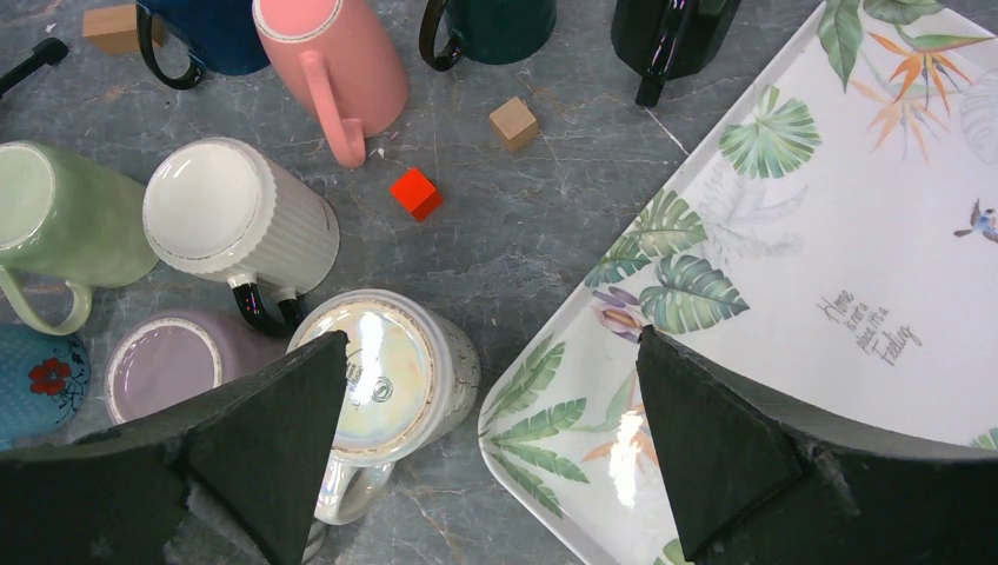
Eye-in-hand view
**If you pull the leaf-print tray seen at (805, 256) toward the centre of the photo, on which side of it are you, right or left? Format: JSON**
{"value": "left"}

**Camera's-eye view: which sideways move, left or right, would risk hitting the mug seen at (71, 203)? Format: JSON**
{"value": "left"}

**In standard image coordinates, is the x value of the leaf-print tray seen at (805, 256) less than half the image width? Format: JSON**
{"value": "no"}

